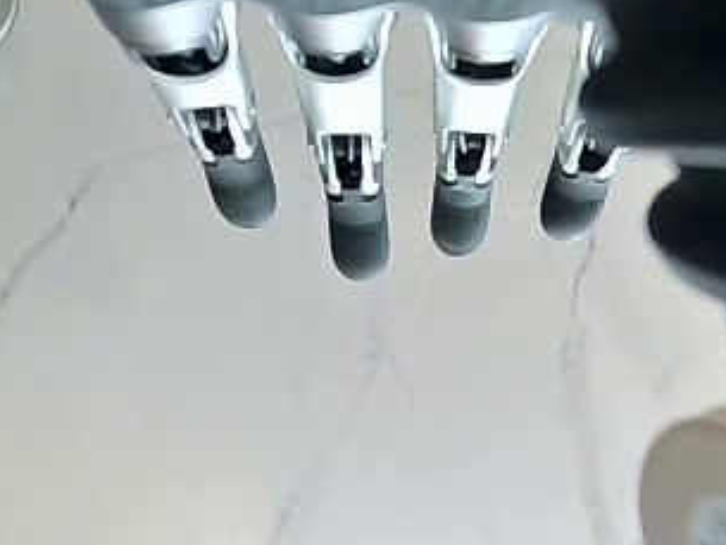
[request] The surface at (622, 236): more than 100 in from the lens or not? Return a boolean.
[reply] false
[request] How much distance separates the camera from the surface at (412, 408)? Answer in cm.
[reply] 97.5 cm.
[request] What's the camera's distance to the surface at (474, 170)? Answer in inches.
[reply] It's 8.3 in away.
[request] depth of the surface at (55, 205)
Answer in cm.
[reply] About 86.4 cm.
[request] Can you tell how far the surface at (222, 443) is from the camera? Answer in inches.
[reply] Looks like 33.8 in.
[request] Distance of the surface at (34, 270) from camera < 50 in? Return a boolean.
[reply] true
